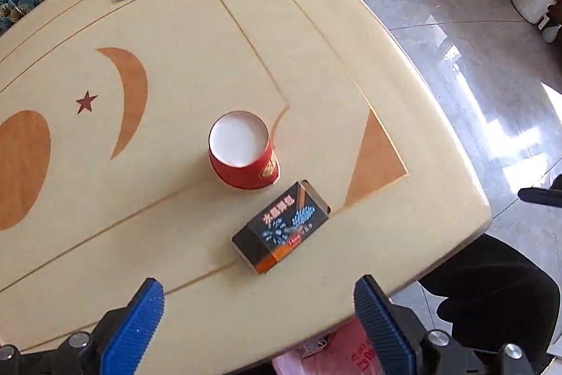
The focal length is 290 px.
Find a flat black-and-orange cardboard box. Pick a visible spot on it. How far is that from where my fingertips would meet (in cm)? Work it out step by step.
Where the fingertips would meet: pixel (261, 282), depth ≈ 13.1 cm
Flat black-and-orange cardboard box: pixel (283, 226), depth ≈ 29.3 cm
Forward = object depth - fingertip depth = 29.3 - 13.1 = 16.2 cm
Right of the fingertips ≈ 2.2 cm
Down from the fingertips ≈ -1.4 cm
Straight-line distance = sqrt(forward^2 + right^2 + down^2) = sqrt(16.2^2 + 2.2^2 + (-1.4)^2) = 16.4 cm
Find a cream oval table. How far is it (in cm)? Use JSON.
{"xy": [83, 262], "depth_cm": 31.4}
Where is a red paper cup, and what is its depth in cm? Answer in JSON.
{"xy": [243, 156], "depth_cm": 24.3}
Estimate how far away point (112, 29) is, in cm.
35.9
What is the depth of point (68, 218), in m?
0.320
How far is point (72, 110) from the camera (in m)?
0.340
